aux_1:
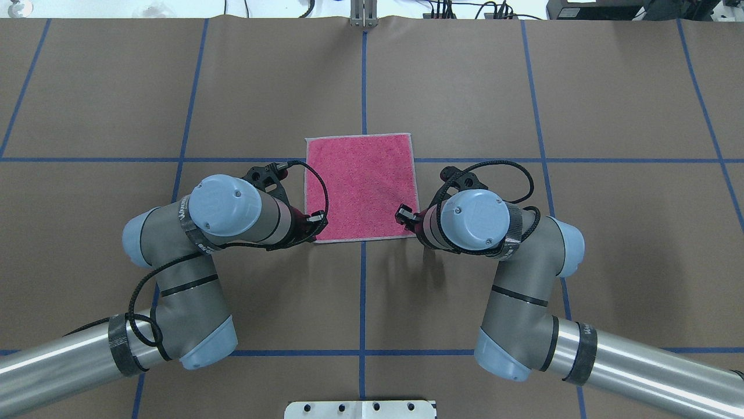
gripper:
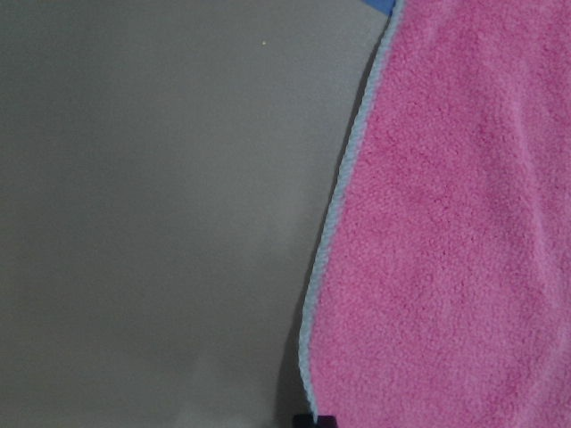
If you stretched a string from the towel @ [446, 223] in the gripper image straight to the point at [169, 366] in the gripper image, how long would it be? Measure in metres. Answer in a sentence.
Taking depth into account, the towel @ [446, 223] in the gripper image and the point at [169, 366] in the gripper image are 0.13 m apart.
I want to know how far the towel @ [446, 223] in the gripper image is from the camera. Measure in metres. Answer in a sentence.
The distance from the camera to the towel @ [446, 223] in the gripper image comes out to 0.18 m.
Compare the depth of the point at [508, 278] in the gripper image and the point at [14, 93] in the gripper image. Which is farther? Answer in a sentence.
Between the point at [14, 93] in the gripper image and the point at [508, 278] in the gripper image, the one that lies farther from the camera is the point at [508, 278] in the gripper image.
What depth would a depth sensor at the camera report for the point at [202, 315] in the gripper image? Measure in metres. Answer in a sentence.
Along the camera's viewing axis, the point at [202, 315] in the gripper image is 0.16 m out.
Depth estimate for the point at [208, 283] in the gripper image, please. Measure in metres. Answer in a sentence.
In camera coordinates, the point at [208, 283] in the gripper image has a depth of 0.16 m.
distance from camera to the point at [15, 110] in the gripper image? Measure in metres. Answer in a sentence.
The z-distance from the camera to the point at [15, 110] in the gripper image is 0.14 m.
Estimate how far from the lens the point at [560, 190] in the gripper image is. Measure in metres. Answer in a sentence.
The distance from the camera to the point at [560, 190] in the gripper image is 0.20 m.
